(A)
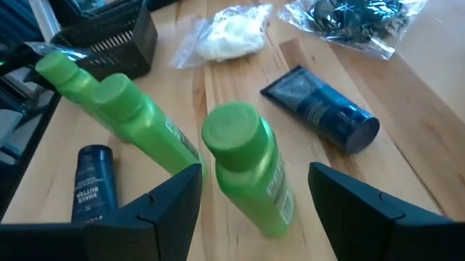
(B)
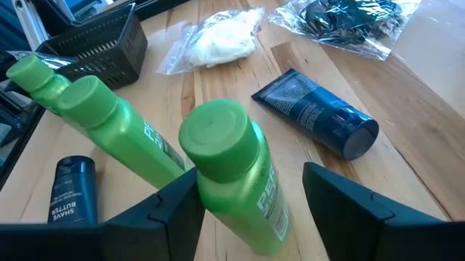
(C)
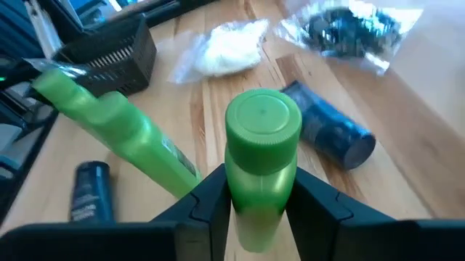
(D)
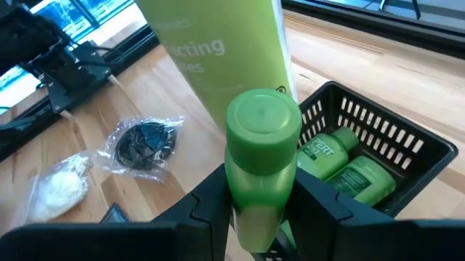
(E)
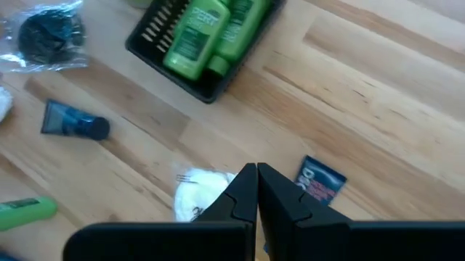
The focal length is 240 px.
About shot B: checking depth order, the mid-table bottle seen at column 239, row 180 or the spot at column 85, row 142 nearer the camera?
mid-table bottle seen at column 239, row 180
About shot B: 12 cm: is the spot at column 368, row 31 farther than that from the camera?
yes
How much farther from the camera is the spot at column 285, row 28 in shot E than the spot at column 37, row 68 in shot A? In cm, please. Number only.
8.9
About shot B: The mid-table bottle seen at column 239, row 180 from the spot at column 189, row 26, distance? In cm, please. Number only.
31.9
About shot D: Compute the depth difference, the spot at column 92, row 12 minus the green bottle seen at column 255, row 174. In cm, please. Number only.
291.0
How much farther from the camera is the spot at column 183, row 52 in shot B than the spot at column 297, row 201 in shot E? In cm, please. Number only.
20.7
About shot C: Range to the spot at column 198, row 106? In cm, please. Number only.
25.2
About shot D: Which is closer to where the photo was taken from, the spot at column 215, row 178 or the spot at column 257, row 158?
spot at column 257, row 158
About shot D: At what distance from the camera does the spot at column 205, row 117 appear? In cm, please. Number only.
32.6
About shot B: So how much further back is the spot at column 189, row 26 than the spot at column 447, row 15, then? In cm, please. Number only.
14.2
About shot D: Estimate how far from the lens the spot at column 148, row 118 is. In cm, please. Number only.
36.2
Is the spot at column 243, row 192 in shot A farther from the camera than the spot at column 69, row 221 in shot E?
no
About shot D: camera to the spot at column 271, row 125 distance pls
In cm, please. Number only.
6.3
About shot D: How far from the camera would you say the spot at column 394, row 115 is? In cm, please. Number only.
18.6
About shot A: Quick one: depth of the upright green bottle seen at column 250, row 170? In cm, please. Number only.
8.8
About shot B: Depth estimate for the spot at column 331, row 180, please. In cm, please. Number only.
8.4
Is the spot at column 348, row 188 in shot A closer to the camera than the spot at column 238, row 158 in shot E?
yes
